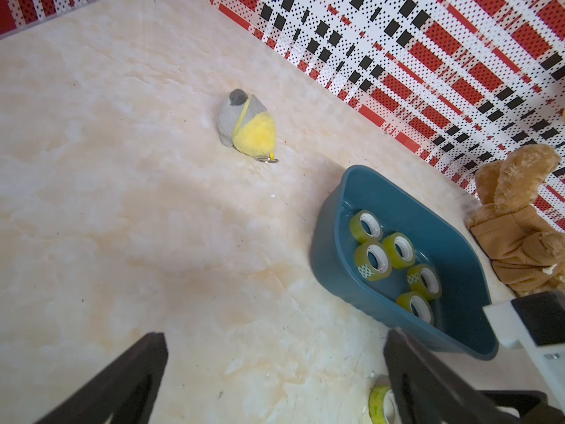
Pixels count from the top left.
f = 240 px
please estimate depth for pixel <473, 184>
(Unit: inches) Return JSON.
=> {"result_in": 25.5}
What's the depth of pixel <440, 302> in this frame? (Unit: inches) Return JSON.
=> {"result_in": 14.5}
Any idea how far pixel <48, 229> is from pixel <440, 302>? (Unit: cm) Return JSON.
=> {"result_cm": 47.8}
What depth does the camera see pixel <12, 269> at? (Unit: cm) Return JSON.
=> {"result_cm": 16.6}
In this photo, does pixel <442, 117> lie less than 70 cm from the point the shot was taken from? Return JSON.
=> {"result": true}
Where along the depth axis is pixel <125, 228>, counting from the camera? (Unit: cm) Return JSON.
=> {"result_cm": 21.2}
